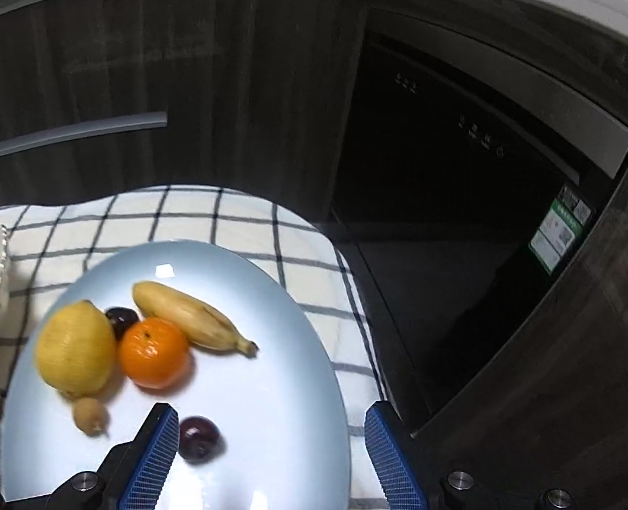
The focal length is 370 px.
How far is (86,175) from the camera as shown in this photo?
74.0 cm

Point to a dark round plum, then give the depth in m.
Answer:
[199, 438], 0.181 m

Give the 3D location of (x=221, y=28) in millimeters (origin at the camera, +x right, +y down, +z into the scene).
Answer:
(-168, -471, 624)

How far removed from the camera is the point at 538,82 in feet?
1.01

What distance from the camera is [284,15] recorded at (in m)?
0.64

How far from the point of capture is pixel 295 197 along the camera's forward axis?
97.3cm

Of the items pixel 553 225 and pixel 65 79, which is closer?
pixel 553 225

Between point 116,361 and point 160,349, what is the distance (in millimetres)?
55

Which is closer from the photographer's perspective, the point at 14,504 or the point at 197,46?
the point at 14,504

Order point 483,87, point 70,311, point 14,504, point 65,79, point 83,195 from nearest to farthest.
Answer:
point 14,504 < point 70,311 < point 483,87 < point 65,79 < point 83,195

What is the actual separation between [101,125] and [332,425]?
30.71 inches

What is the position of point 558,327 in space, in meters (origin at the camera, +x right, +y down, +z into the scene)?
(0.261, 0.064, 0.318)

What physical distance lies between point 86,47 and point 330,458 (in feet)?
2.65

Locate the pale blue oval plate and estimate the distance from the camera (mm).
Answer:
[295,379], 237 mm

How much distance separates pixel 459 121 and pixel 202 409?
18.32 inches

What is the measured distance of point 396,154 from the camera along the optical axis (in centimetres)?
63.6

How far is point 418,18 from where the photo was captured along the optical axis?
492 millimetres

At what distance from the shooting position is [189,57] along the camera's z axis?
64.8 cm

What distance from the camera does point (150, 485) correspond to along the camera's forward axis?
0.248 ft
